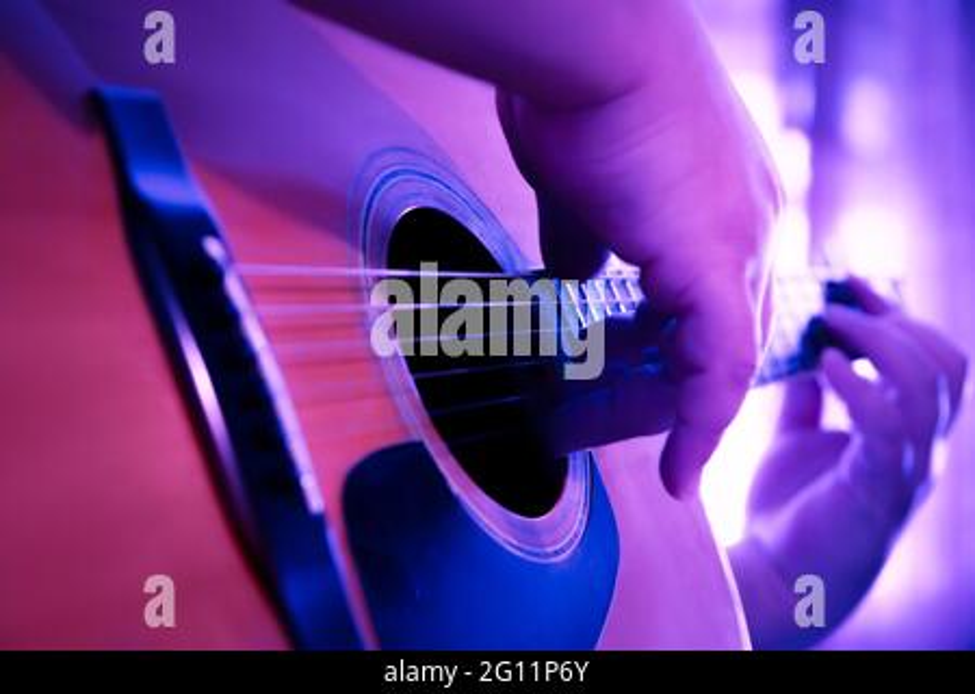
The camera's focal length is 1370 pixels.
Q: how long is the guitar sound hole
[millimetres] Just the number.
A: 98
